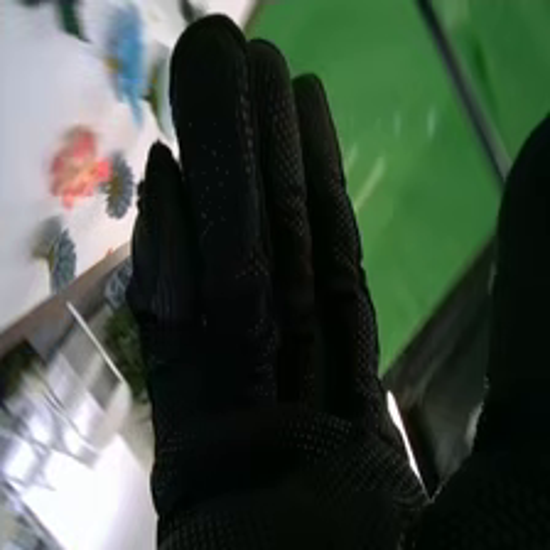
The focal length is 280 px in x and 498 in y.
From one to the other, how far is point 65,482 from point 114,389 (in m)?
0.691

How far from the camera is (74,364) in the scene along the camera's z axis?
96.10 inches

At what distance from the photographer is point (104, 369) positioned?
8.136ft

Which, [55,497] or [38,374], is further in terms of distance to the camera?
[55,497]

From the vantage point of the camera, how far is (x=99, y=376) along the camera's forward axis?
8.122 feet

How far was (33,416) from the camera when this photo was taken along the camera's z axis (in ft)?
7.897

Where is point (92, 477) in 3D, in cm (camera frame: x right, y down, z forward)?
(-172.6, 107.2, 255.6)

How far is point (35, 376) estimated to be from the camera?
163.4 cm

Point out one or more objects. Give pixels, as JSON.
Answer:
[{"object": "blue flower", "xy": [126, 52]}, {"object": "red flower", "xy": [79, 168]}]

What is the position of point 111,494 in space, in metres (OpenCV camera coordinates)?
(-1.559, 1.173, 2.582)

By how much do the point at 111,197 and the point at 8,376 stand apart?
184.2cm

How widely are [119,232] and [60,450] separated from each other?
2.842m

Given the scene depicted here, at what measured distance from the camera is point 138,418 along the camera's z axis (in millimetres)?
2725

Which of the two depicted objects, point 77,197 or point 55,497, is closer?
point 77,197

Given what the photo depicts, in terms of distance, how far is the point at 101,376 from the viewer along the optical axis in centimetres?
247.8

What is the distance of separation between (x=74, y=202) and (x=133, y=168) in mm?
70

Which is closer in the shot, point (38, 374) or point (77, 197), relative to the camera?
point (77, 197)

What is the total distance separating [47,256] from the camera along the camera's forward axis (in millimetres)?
265
